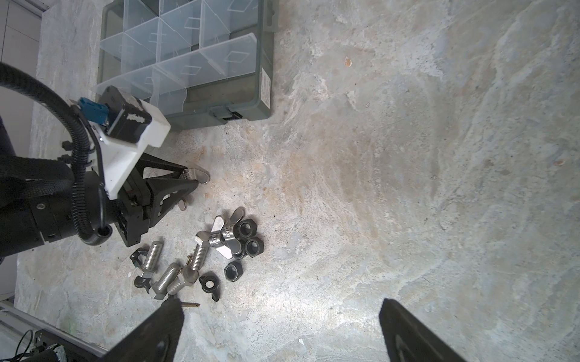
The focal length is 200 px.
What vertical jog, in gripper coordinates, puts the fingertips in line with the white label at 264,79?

Up: 0.093 m

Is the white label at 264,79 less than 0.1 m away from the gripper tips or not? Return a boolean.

False

